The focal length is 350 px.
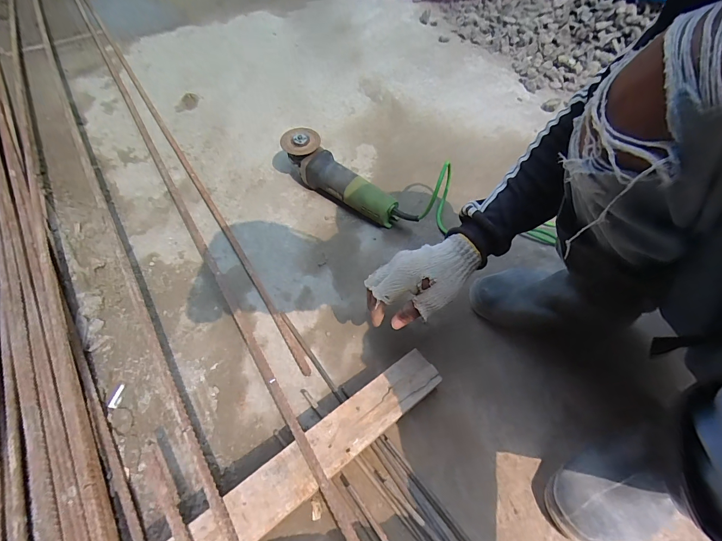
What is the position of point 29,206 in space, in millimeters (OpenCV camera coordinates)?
(-653, -126, 691)

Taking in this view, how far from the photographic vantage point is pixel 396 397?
474 millimetres

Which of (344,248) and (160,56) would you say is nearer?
(344,248)

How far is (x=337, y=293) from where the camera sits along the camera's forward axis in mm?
636

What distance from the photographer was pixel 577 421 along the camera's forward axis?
513 mm

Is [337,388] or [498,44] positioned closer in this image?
[337,388]

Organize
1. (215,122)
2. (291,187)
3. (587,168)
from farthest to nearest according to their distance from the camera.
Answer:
(215,122) → (291,187) → (587,168)

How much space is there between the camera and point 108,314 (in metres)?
0.604

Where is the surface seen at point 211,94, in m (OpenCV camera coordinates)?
(-0.434, -0.510, 1.012)

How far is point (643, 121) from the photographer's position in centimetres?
22.0

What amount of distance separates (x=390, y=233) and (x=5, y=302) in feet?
2.213

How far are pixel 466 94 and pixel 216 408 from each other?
1.034 m

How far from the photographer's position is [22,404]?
48.4 cm

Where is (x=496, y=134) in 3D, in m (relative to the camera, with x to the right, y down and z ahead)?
(0.367, -0.369, 0.937)

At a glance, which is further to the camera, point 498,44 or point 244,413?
point 498,44

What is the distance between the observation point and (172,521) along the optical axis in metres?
0.373

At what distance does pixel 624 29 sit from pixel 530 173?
1048 millimetres

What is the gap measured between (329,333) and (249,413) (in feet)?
0.550

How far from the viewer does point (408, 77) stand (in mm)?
1062

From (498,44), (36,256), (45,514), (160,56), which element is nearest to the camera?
(45,514)

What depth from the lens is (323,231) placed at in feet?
2.418

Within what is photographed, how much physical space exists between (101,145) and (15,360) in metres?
0.558

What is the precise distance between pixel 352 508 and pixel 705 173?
0.483 meters
